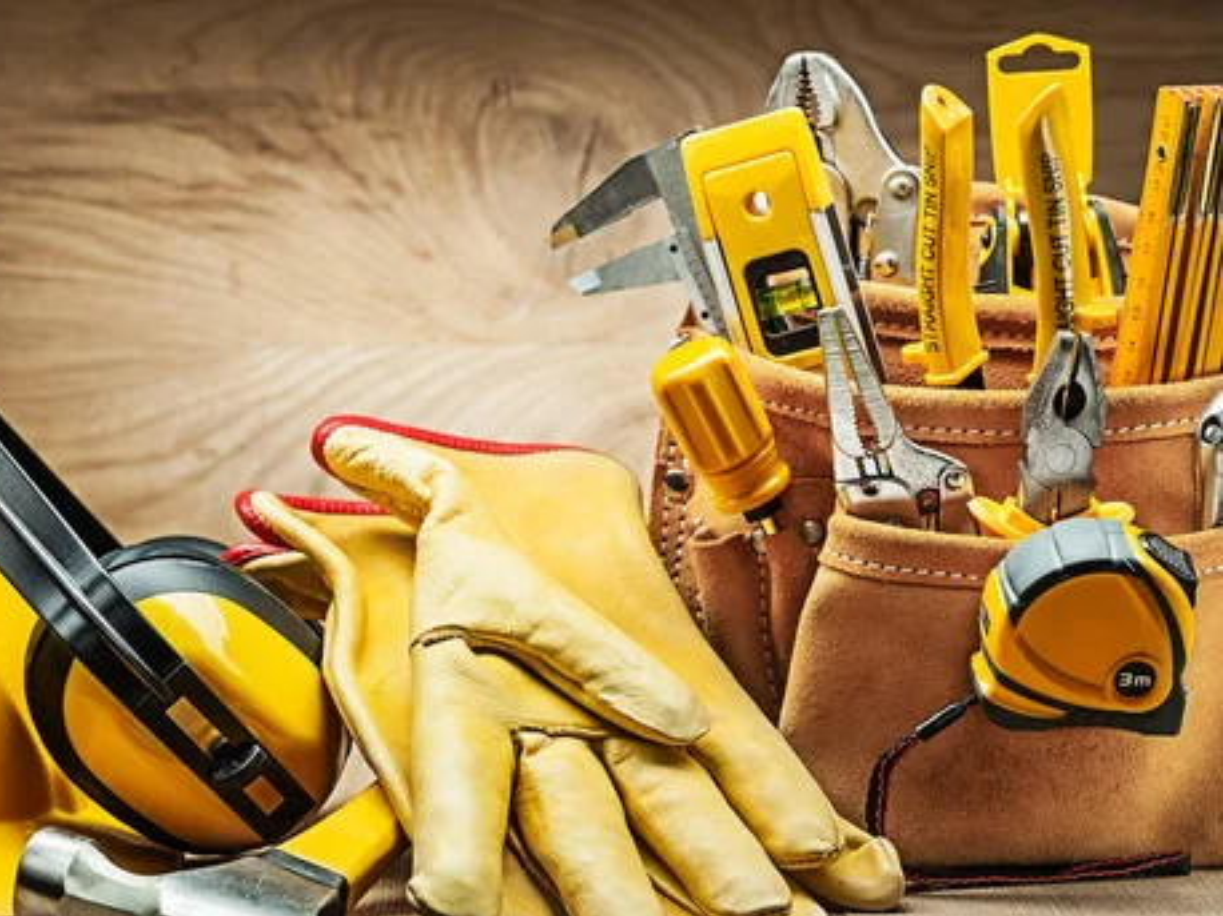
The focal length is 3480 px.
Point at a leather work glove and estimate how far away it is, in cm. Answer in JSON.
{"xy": [556, 706], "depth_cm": 102.8}
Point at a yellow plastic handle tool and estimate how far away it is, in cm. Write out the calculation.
Location: (946, 247)
Edges: (941, 86), (946, 383)
Span in the image = sqrt((946 - 941)^2 + (383 - 86)^2) = 297 px
Actual span ≈ 8.7 cm
Distance = focal length * actual span / span in the image = 3480 * 8.7 / 297 = 101.9 cm
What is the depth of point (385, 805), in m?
1.03
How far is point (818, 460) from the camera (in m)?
1.06
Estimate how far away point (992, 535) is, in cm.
102.9
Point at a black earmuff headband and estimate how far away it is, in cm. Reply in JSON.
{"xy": [70, 583], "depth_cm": 100.1}
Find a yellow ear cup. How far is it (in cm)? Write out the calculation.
Location: (228, 668)
Edges: (41, 626), (335, 781)
Span in the image = sqrt((335 - 41)^2 + (781 - 626)^2) = 332 px
Actual span ≈ 9.9 cm
Distance = focal length * actual span / span in the image = 3480 * 9.9 / 332 = 103.8 cm
